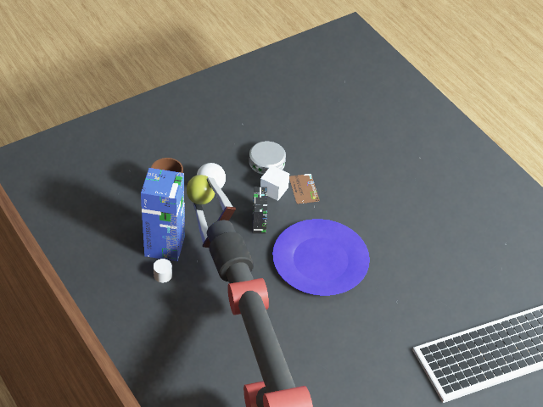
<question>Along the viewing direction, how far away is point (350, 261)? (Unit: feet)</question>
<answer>7.3 feet</answer>
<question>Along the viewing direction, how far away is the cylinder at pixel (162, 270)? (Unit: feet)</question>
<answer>7.0 feet</answer>
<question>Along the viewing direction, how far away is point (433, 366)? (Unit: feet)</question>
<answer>6.7 feet</answer>
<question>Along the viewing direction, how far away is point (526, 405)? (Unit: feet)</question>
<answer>6.6 feet</answer>
